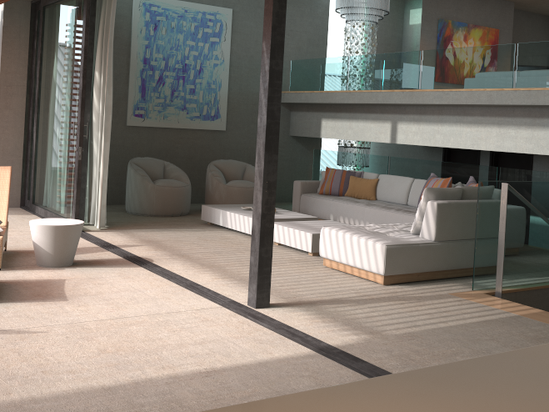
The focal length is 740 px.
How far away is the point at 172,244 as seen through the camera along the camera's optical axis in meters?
8.23

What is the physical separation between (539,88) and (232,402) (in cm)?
590

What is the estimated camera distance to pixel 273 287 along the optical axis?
6.34 m

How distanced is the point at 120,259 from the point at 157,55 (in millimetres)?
5178

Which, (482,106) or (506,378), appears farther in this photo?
(482,106)

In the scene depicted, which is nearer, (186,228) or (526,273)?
(526,273)

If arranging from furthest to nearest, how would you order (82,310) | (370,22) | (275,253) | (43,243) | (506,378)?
1. (370,22)
2. (275,253)
3. (43,243)
4. (82,310)
5. (506,378)

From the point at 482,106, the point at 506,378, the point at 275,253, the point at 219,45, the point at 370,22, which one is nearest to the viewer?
the point at 506,378

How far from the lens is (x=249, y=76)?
12.6m

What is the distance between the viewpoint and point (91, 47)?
357 inches

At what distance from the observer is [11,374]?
409cm

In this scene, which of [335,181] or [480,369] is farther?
[335,181]

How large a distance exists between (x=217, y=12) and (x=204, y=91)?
4.34 feet

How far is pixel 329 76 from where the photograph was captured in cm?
1197

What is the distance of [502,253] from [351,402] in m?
5.42

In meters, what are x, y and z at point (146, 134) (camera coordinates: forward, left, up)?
(11.74, 2.02, 1.13)

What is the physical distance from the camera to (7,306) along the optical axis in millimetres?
5449

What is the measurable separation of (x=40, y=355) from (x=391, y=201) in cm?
645

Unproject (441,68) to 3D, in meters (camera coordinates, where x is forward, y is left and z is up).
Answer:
(9.78, -2.27, 1.86)

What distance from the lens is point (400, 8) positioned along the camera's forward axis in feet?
46.5

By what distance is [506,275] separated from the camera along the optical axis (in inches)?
267

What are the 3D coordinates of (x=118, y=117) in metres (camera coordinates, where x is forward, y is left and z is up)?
(11.48, 2.40, 1.38)

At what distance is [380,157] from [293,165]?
200 centimetres
